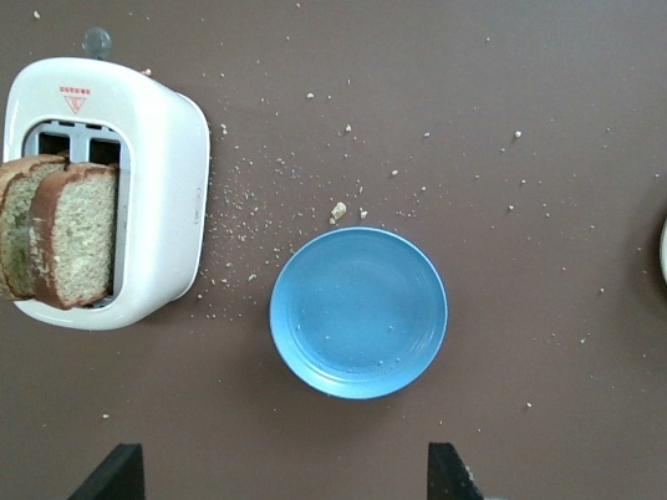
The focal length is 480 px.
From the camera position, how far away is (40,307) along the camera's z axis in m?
0.394

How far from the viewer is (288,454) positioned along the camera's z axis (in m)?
0.584

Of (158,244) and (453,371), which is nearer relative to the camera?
(158,244)

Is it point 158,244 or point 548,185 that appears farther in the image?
point 548,185

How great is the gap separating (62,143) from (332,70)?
0.920ft

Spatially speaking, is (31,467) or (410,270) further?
(31,467)

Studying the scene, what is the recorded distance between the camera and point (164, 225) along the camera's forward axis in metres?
0.416

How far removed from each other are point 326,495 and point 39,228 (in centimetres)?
46.5

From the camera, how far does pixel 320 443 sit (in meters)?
0.582

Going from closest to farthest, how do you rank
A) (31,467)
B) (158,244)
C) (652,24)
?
1. (158,244)
2. (652,24)
3. (31,467)

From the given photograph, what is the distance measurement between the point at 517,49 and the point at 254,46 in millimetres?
281

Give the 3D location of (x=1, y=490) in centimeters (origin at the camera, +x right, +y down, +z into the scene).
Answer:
(-42.6, 30.9, 58.7)

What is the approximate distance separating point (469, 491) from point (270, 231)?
0.453 metres

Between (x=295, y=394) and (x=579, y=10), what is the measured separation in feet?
1.726

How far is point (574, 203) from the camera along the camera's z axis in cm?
54.7

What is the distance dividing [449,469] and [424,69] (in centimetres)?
47.9

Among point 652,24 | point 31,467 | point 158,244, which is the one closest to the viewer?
point 158,244

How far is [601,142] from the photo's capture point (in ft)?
1.769

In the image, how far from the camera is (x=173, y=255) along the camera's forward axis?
0.449m

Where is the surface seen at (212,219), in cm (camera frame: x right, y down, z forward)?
(-13.8, -3.4, 54.7)

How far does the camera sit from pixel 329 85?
0.530m

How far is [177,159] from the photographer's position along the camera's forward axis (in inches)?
16.75

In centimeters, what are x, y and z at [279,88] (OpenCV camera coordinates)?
(-5.9, -17.5, 53.0)
